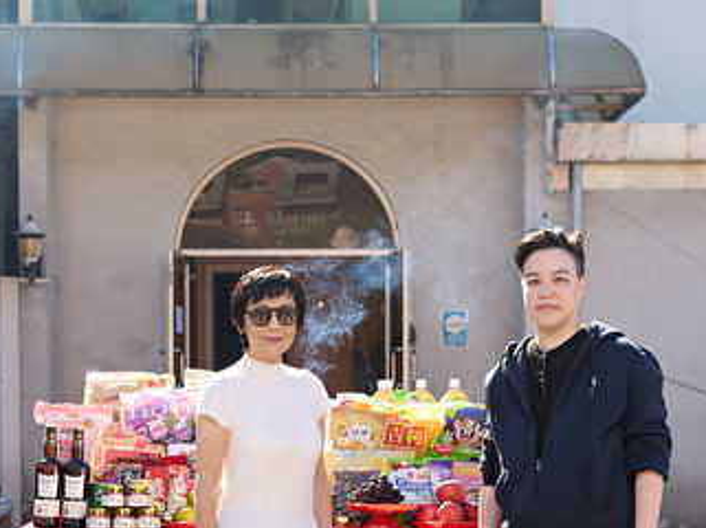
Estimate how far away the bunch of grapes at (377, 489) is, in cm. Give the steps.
Opposite edges: (351, 498), (404, 498)
Physical size ≈ 20.7 cm
Size in the image = 404 − 351 = 53 px
Focal length ≈ 1190 px
Distance = focal length × physical size ÷ size in the image = 1190 × 20.7 ÷ 53 = 464.8 cm
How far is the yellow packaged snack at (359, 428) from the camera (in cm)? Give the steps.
Opposite edges: (329, 428), (387, 428)
Physical size ≈ 23.7 cm
Size in the image = 387 − 329 = 58 px
Distance = focal length × physical size ÷ size in the image = 1190 × 23.7 ÷ 58 = 486.3 cm
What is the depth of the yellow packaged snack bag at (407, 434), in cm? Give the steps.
Opposite edges: (385, 433), (435, 433)
Physical size ≈ 20.8 cm
Size in the image = 435 − 385 = 50 px
Distance = focal length × physical size ÷ size in the image = 1190 × 20.8 ÷ 50 = 495.0 cm
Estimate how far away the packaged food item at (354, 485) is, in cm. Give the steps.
Opposite edges: (334, 509), (379, 468)
Physical size ≈ 24.9 cm
Size in the image = √((379 − 334)² + (509 − 468)²) = 61 px
Distance = focal length × physical size ÷ size in the image = 1190 × 24.9 ÷ 61 = 485.8 cm
